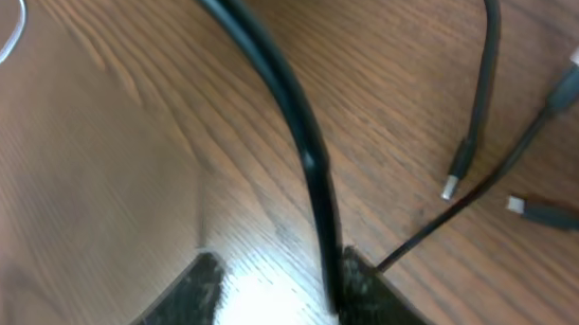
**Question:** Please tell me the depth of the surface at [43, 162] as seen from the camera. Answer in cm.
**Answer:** 31.6 cm

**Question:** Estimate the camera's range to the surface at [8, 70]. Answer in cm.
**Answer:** 35.6 cm

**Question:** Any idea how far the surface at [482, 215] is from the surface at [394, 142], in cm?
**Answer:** 6.2 cm

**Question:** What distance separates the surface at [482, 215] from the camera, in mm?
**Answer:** 194 mm

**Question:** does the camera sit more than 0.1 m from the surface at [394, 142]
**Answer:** yes

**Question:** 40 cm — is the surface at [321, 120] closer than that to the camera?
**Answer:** yes

